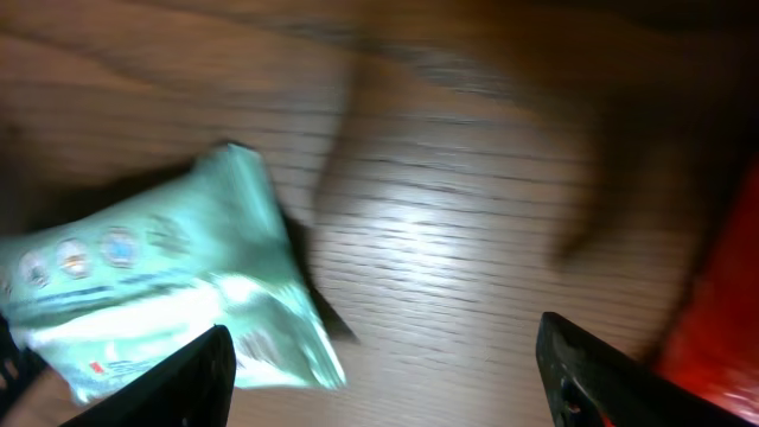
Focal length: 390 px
If this photo were flipped vertically, which side would the pale green packet at column 172, row 266 be on, right or left?
left
Suppose the red snack bag at column 709, row 359 and a cup placed at the exact middle of the image trade positions. Which way does the red snack bag at column 709, row 359 travel, left or right?
left
